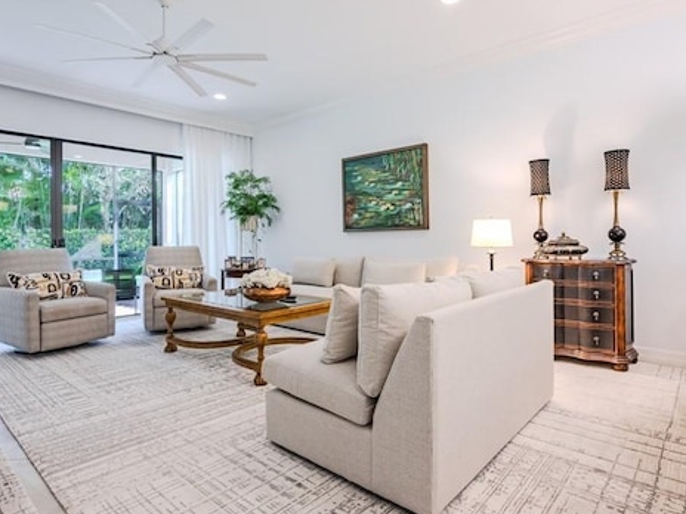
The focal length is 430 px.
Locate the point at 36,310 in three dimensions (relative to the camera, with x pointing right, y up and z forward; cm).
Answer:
(-261, -45, 378)

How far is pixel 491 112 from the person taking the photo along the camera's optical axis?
411 centimetres

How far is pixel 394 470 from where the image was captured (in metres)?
1.63

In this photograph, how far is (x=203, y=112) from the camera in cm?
606

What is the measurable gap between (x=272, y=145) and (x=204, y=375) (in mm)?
4097

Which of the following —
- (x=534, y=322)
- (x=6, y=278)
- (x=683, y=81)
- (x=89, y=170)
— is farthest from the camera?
(x=89, y=170)

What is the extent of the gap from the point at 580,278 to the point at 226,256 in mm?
4821

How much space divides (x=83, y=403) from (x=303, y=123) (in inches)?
173

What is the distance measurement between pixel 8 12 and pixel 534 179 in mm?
4417

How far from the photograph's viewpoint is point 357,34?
12.1 feet

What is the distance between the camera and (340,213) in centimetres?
558

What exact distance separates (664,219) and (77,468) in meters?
4.03

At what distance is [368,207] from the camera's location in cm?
519

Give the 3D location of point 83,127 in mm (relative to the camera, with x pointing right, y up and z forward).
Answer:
(-3140, 1576, 5249)

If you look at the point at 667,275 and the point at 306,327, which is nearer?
the point at 667,275

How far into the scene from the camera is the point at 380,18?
3.40m

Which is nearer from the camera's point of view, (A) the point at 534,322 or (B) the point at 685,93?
(A) the point at 534,322

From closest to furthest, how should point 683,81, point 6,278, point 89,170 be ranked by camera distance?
1. point 683,81
2. point 6,278
3. point 89,170

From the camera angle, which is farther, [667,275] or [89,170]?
[89,170]

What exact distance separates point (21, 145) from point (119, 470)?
4.49 metres

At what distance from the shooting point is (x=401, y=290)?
1780 millimetres

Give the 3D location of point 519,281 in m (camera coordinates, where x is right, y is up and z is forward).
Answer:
(1.05, -0.14, 2.57)

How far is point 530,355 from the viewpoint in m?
2.30
